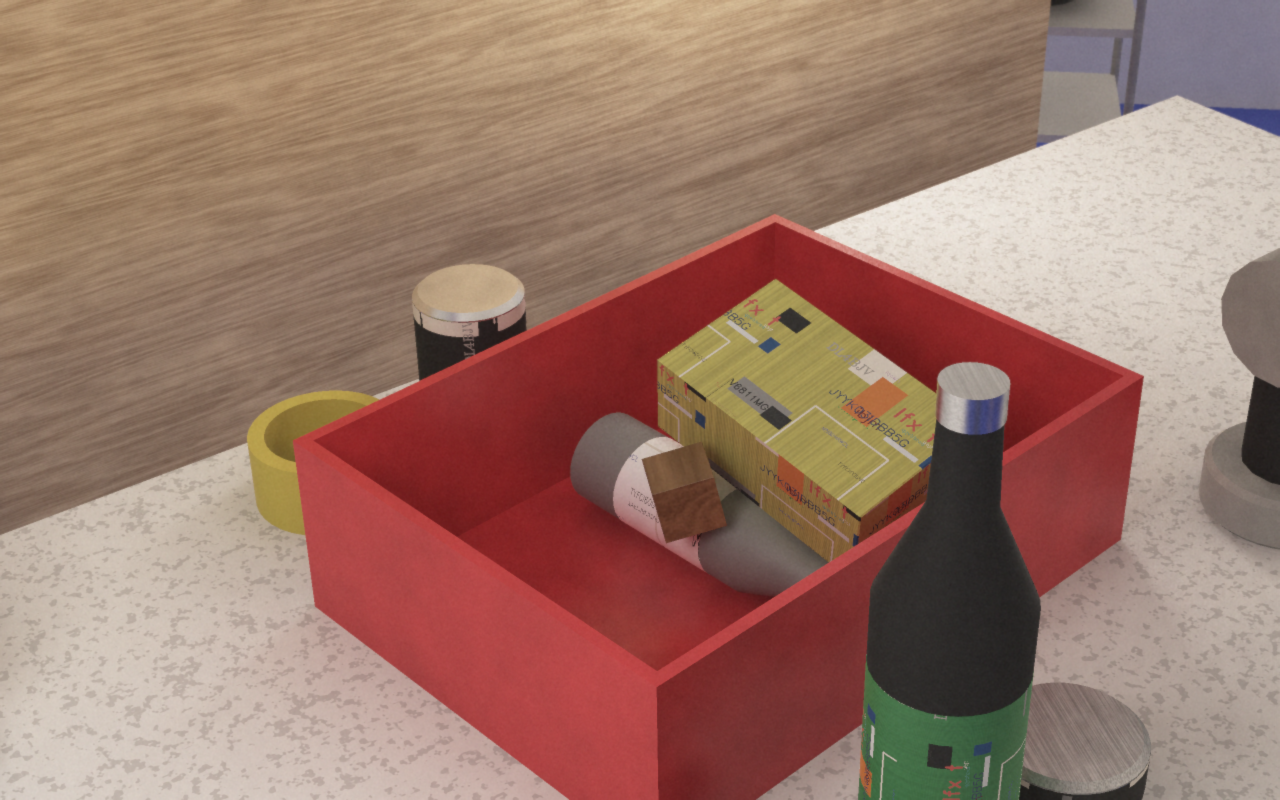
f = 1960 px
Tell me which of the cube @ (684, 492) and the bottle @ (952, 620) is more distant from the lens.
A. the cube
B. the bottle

A

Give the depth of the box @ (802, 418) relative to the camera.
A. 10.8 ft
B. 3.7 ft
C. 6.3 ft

B

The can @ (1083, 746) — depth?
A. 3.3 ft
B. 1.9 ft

A

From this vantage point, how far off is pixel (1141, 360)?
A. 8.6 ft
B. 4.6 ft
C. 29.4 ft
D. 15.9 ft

B

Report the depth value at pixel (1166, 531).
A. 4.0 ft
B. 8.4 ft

A

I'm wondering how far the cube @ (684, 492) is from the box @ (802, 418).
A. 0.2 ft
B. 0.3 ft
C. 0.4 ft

B

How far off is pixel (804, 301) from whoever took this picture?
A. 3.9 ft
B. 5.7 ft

A

